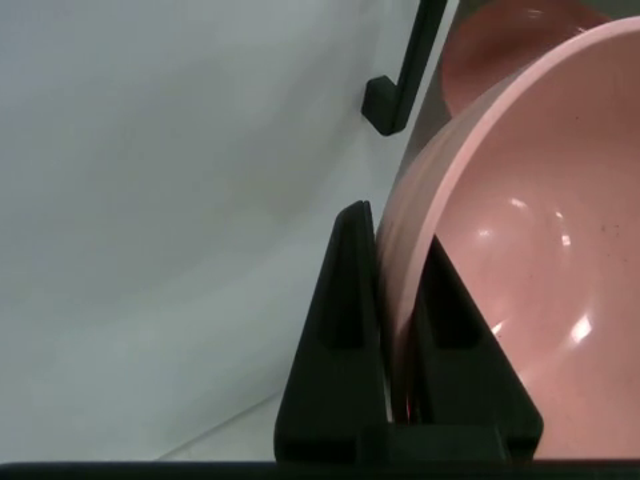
Input: please estimate depth for the spot at pixel (x=488, y=263)
I need it in mm. Return JSON.
Output: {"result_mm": 155}
Input: Compare the depth of the spot at pixel (x=106, y=327) and the spot at pixel (x=586, y=222); which is closer to the camera? Return JSON.
Output: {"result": "spot at pixel (x=586, y=222)"}
Input: Say the depth of the pink bowl at (x=592, y=254). I need it in mm. Return JSON.
Output: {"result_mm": 154}
